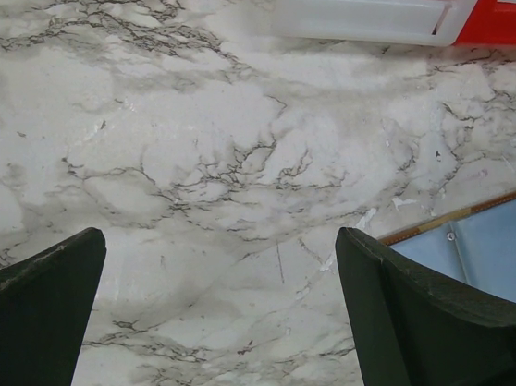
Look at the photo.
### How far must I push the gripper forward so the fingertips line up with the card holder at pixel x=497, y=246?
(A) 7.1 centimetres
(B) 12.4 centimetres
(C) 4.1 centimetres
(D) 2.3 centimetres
A

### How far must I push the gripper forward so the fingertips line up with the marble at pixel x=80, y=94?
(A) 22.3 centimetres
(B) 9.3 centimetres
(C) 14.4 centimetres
C

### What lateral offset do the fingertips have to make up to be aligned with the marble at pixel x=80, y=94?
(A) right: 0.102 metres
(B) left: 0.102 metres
B

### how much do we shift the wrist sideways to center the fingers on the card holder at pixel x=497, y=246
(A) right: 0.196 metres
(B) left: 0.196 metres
A

